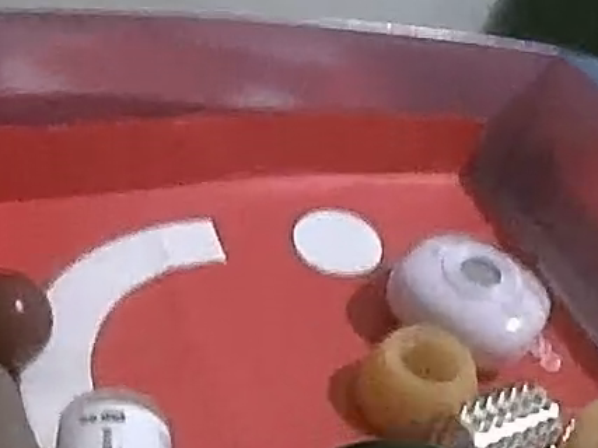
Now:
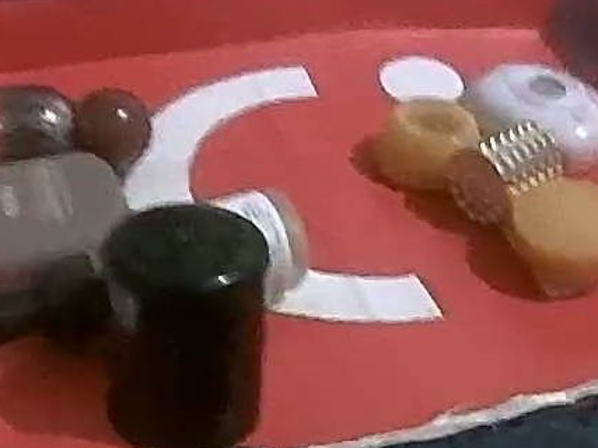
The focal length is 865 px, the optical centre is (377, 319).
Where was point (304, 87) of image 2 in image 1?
[212, 248]
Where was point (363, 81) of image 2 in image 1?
[275, 241]
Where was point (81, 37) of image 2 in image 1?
out of view
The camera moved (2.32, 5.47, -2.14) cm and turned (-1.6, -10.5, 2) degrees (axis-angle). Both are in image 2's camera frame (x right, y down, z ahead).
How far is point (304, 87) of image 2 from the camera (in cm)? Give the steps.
Match in image 1: (212, 248)
Lens distortion: too large to triangulate
Depth by eye ≈ 31.3 cm
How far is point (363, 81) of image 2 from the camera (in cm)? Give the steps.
Match in image 1: (275, 241)
Lens distortion: too large to triangulate
Depth by eye ≈ 32.2 cm
